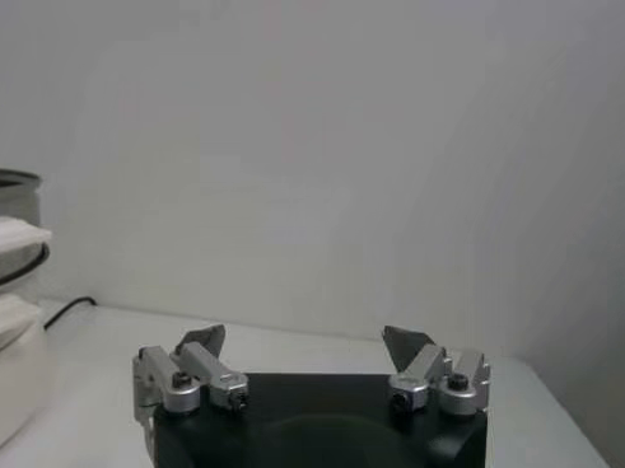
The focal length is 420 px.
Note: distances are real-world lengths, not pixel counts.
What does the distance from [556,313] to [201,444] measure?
0.563 metres

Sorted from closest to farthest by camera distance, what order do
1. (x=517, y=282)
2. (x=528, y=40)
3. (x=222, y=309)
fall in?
(x=528, y=40) → (x=517, y=282) → (x=222, y=309)

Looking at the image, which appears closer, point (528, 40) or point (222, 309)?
point (528, 40)

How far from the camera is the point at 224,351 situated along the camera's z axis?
0.533 meters

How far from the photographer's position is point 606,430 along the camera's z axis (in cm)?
59.3

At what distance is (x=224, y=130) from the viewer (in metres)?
0.564

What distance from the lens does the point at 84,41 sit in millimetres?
567

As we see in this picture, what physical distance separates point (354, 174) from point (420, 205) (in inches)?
3.68

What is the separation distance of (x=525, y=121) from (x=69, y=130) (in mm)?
613

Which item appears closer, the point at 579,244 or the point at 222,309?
the point at 579,244

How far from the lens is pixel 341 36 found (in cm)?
52.1

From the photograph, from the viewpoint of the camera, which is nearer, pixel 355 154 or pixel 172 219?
pixel 355 154

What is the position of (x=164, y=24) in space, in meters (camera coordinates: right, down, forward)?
(-0.196, -0.277, 0.548)

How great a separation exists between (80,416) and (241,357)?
192mm

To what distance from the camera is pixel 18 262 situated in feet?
1.069

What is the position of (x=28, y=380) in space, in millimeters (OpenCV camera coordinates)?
(-248, 128, 349)

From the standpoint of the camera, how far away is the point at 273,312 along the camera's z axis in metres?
0.611

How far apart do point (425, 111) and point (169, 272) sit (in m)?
0.419

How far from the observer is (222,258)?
604mm

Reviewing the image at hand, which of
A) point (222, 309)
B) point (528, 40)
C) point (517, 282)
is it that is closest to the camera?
point (528, 40)

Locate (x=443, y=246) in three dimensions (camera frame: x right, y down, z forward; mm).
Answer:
(170, 16, 561)

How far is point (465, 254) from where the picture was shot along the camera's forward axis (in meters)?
0.560

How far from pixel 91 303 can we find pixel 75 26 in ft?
1.334
